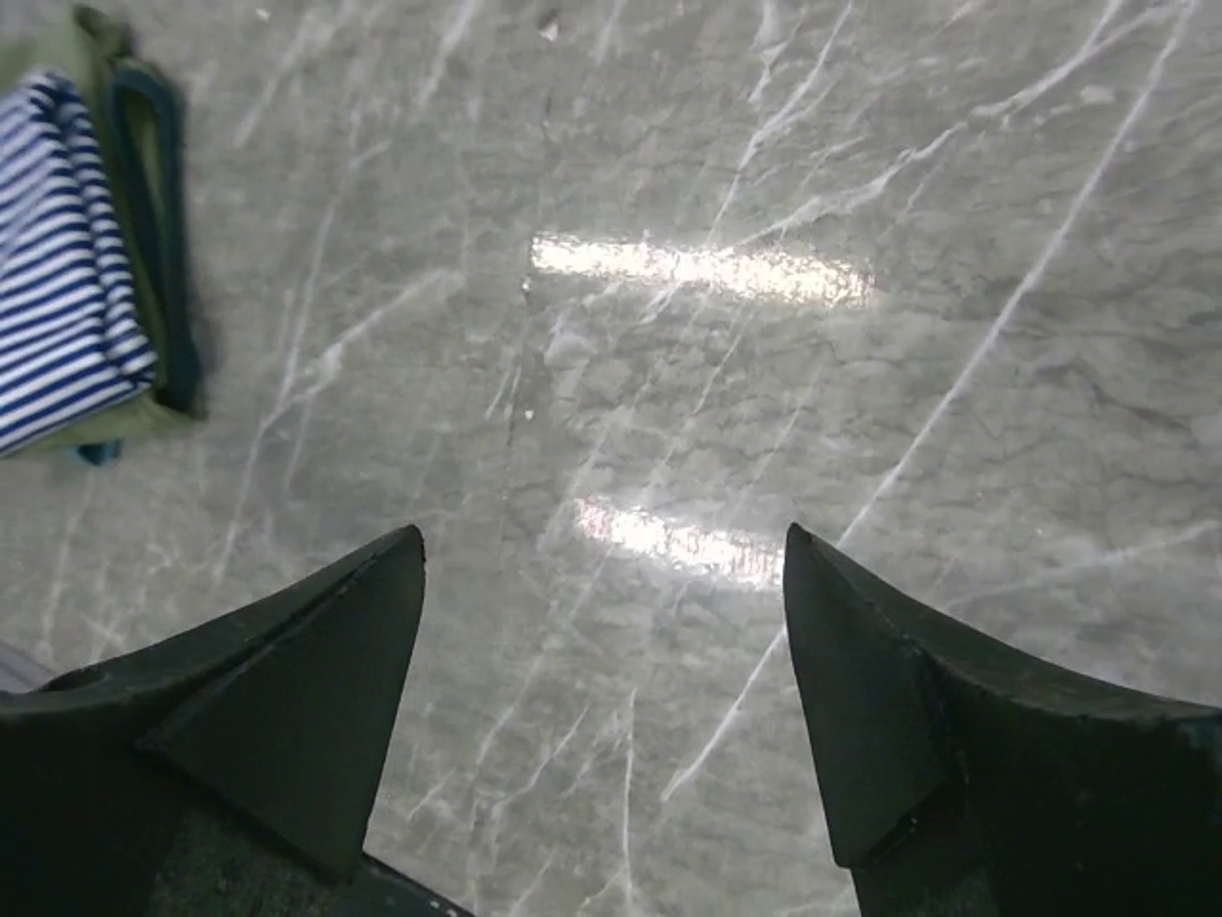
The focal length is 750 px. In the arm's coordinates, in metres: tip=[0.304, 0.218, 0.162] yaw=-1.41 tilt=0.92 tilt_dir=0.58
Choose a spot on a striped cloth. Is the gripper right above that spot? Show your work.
Striped cloth: at (79, 354)
Where the gripper would land: (801, 482)
Gap right in the image ≈ -0.356 m
Gap up in the image ≈ 0.056 m
Image right, in the arm's axes = (cos(yaw), sin(yaw)) = (cos(-1.41), sin(-1.41)) = (0.160, -0.987)
Image up, in the arm's axes = (-sin(yaw), cos(yaw)) = (0.987, 0.160)
Move = gap right × image right + gap up × image up = -0.356 × (0.160, -0.987) + 0.056 × (0.987, 0.160) = (-0.002, 0.360) m
Goal = tip + move = (0.304, 0.218) + (-0.002, 0.360) = (0.302, 0.578) m
Length of the move = √((-0.002)² + 0.360²) = 0.360 m
Lined up (within 0.02 m)? 0.360 ≥ 0.02, so no
